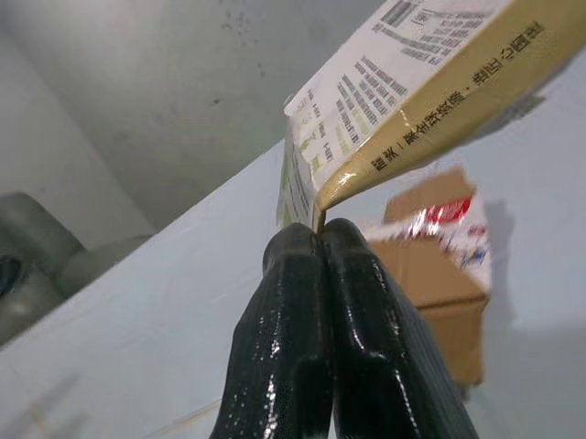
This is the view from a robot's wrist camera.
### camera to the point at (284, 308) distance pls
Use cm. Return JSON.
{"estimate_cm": 6.2}

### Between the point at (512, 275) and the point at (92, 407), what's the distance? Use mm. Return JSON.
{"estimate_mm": 299}

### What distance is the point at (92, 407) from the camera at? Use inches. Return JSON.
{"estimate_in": 10.7}

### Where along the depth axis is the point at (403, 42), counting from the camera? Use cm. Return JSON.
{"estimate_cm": 13.0}

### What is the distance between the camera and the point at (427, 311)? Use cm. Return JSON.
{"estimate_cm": 20.3}

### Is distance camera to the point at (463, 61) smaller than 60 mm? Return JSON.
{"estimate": false}

